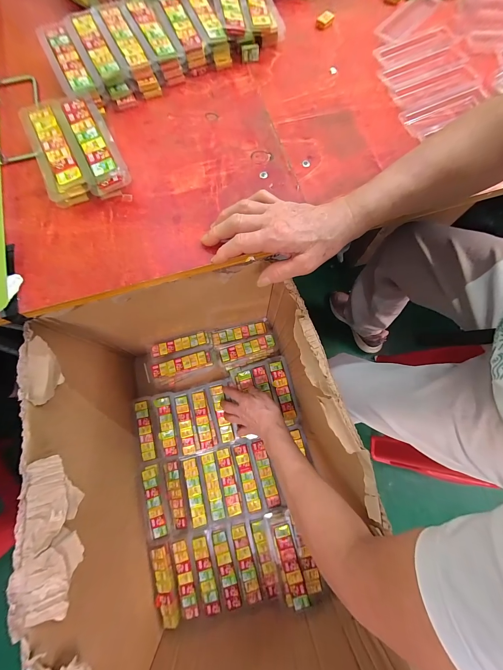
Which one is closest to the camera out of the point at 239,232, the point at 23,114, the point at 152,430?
the point at 239,232

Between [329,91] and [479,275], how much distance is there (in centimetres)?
39.0

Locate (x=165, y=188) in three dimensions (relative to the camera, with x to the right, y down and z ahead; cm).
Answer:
(-10.8, -18.4, 31.8)

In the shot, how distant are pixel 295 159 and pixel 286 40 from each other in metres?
0.206

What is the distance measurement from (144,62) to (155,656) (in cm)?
86.0

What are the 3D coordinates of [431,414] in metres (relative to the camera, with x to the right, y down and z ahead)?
(0.273, 0.120, 0.385)

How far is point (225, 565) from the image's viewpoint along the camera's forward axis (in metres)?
0.473

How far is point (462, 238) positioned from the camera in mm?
480

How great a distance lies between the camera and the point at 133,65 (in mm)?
324

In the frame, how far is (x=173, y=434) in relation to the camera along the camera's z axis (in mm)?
542

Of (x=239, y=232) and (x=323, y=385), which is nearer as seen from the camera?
(x=239, y=232)

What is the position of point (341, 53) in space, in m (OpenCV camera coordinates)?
(0.133, -0.419, 0.377)

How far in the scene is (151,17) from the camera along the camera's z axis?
0.346 meters

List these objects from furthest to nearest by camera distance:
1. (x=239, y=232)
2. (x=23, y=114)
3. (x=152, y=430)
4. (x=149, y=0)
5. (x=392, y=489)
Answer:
(x=392, y=489) → (x=152, y=430) → (x=149, y=0) → (x=23, y=114) → (x=239, y=232)

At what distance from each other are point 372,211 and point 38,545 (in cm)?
48.0

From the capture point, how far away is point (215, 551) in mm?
478

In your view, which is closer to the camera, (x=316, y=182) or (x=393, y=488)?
(x=316, y=182)

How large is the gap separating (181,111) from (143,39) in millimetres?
93

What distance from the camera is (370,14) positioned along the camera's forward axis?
0.400 m

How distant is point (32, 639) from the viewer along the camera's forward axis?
0.798ft

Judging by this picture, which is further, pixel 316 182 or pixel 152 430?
pixel 152 430

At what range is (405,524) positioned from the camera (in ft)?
2.453

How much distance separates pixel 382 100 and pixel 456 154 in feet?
0.622
